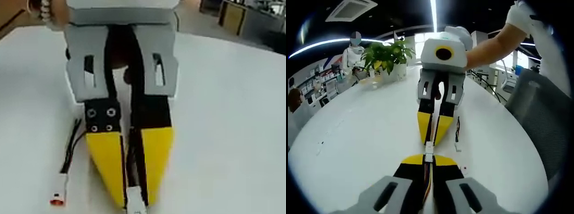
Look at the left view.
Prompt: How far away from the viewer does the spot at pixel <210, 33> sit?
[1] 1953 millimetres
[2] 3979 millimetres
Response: [2]

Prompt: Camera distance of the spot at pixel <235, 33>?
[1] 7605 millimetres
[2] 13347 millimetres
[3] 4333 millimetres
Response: [3]

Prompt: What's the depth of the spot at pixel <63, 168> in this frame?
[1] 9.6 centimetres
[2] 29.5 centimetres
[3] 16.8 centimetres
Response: [3]

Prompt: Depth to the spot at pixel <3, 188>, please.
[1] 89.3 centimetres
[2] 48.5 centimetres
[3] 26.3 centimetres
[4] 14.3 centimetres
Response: [4]

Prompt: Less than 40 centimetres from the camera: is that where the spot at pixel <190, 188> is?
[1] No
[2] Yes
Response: [2]

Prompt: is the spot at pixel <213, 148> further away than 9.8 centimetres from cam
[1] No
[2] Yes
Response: [2]

